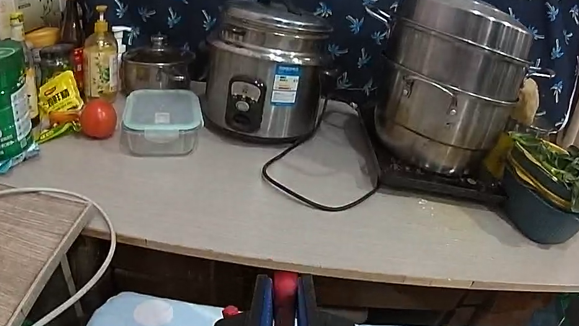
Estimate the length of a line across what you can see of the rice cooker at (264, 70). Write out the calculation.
Real span ≈ 23.0 cm
Endpoints: (209, 66), (327, 75)
Span in the image = √((327 − 209)² + (75 − 66)²) = 118 px
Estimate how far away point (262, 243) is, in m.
0.516
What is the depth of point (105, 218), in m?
0.485
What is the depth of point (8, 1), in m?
0.620
